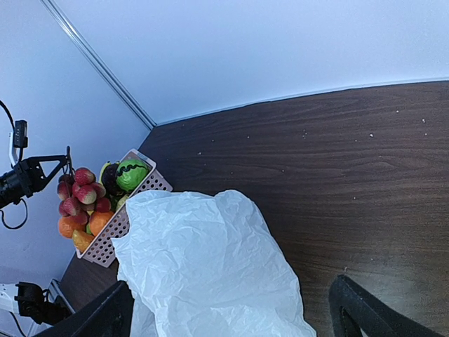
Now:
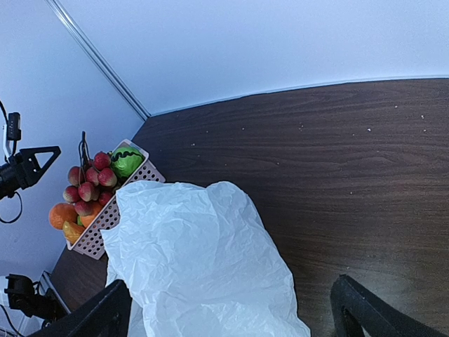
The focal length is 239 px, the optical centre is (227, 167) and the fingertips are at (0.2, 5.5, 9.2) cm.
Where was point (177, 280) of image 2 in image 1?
[187, 285]
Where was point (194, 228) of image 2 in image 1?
[203, 235]
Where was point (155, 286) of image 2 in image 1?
[166, 291]
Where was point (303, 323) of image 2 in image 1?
[309, 325]
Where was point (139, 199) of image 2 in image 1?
[149, 208]
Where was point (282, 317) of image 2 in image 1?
[288, 320]
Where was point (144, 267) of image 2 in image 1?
[155, 273]
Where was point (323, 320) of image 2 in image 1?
[328, 322]
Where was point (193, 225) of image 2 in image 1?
[202, 232]
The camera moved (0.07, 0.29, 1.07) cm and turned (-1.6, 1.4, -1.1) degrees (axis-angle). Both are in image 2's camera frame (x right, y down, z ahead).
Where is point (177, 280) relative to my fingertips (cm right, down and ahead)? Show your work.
In image 1: (187, 285)
Lens distortion: too large to triangulate
Estimated depth ≈ 18.7 cm
Right of the camera ≈ -4.4 cm
Down from the camera ≈ 9.8 cm
Offset = (right, down, depth) - fingertips = (-4.4, 9.8, 18.7) - (0.2, 5.5, 9.2) = (-4.6, 4.3, 9.5) cm
Between the fingers? no
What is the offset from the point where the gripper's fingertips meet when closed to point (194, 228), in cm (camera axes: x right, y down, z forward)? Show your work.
In image 1: (203, 235)
Lens distortion: small
Without the rotation = (203, 235) rotated by (1.6, -1.4, 1.1) degrees = (196, 227)
Parallax in x = 196 - 194 = 2 px, too small to triangulate
Estimated depth ≈ 22.0 cm
Right of the camera ≈ -3.2 cm
Down from the camera ≈ 5.8 cm
Offset = (right, down, depth) - fingertips = (-3.2, 5.8, 22.0) - (0.2, 5.5, 9.2) = (-3.4, 0.3, 12.8) cm
Between the fingers? no
